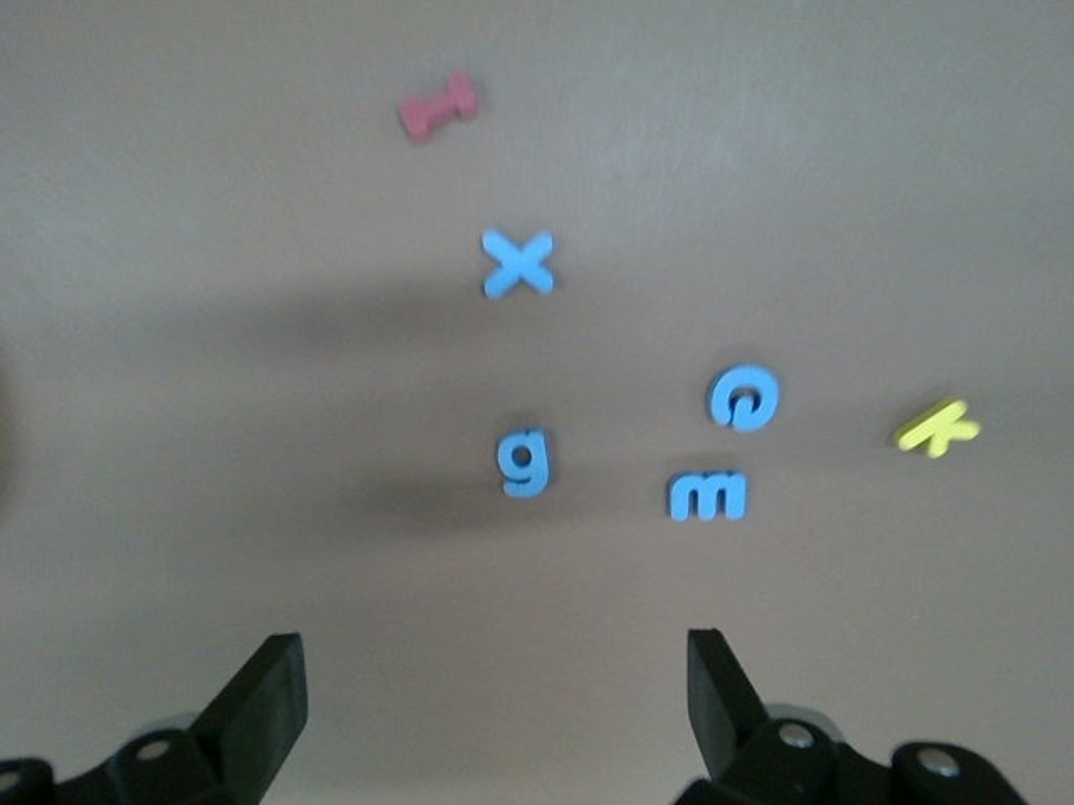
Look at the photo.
Determine the physical width of the blue letter at 524,453. [metres] Reply in plain English.
=> The span of the blue letter at 524,453 from edge to edge is 0.024 m.
Where along the depth axis is the blue letter at 524,453, counting from the camera? [metres] Reply in plain English.
=> From where the picture was taken, the blue letter at 524,453 is about 0.321 m away.
